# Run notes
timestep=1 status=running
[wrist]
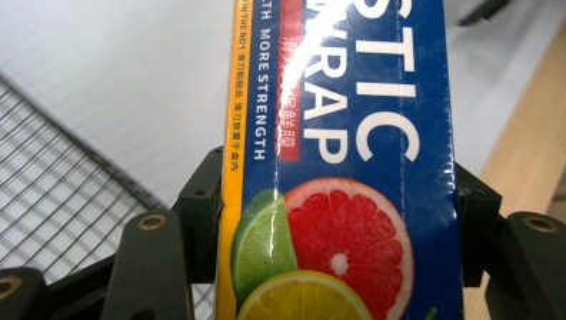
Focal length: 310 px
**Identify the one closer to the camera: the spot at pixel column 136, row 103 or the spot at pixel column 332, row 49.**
the spot at pixel column 332, row 49

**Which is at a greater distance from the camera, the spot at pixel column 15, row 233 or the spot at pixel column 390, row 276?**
the spot at pixel column 15, row 233

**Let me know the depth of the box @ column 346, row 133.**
approx. 2.9 in

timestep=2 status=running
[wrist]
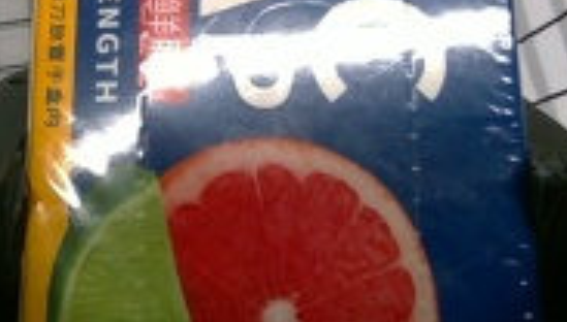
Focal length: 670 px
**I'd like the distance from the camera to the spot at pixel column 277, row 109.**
approx. 2.9 in

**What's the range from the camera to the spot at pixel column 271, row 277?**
approx. 2.8 in

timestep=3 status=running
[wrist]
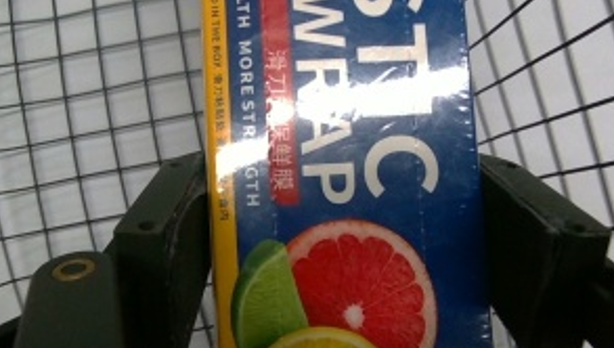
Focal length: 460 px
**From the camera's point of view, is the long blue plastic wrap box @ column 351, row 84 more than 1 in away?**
yes

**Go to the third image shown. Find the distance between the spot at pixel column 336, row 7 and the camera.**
approx. 3.1 in

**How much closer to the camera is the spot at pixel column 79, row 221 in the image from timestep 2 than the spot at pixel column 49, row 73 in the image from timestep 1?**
7.2 in

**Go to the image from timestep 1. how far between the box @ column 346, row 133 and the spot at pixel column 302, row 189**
approx. 0.7 in

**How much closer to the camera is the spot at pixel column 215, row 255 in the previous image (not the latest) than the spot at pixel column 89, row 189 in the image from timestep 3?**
3.7 in

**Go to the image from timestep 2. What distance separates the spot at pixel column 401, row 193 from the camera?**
approx. 2.9 in

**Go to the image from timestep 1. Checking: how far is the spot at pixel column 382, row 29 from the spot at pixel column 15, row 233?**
approx. 10.7 in

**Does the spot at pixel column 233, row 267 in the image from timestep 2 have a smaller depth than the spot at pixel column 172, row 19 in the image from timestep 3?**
yes

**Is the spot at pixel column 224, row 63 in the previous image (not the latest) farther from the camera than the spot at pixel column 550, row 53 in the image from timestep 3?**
no

